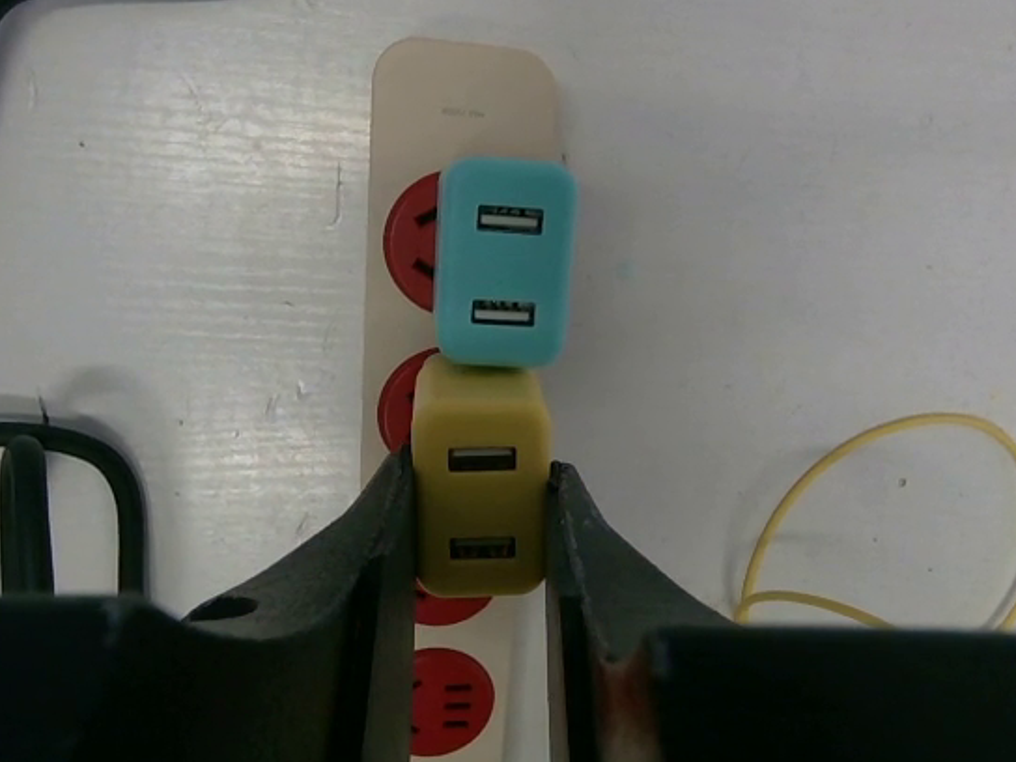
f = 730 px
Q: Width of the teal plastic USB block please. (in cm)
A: 2.5 centimetres
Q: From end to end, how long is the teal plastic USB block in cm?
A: 3.9 centimetres
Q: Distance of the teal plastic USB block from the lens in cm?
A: 13.8 centimetres
